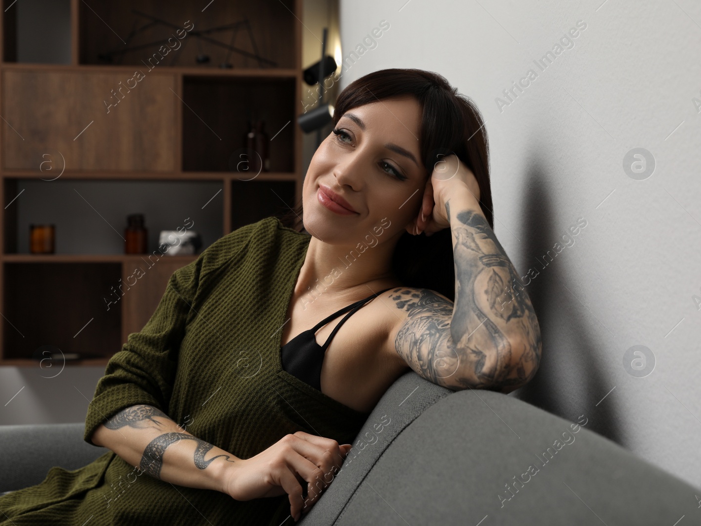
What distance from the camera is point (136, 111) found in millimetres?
2821

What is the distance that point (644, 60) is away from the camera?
609 millimetres

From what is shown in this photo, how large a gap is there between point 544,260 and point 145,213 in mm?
2615

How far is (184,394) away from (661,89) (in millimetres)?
856

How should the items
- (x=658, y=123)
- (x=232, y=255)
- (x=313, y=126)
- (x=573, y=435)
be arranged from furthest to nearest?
(x=313, y=126) → (x=232, y=255) → (x=658, y=123) → (x=573, y=435)

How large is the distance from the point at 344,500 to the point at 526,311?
31cm

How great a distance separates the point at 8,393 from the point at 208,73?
1.92 m

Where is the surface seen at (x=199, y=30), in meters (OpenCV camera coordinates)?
(-0.79, -1.21, 3.16)

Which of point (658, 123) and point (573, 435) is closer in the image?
point (573, 435)

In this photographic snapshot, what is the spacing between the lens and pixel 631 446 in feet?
2.16

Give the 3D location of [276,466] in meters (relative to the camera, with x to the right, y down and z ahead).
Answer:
(-0.10, 0.27, 0.81)

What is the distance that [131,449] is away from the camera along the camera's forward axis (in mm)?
994

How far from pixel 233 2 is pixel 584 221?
286 centimetres

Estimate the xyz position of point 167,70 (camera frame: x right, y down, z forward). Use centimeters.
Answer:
(-86, -90, 285)

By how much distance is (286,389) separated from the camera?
93 centimetres

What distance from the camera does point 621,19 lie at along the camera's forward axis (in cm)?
66

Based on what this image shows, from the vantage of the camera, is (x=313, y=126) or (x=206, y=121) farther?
(x=206, y=121)

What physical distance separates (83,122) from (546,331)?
100 inches

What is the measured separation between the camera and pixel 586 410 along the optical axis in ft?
2.51

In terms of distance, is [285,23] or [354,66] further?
[285,23]

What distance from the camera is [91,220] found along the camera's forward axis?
3.10 metres

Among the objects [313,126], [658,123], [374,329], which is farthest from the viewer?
[313,126]

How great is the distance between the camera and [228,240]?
4.05 feet
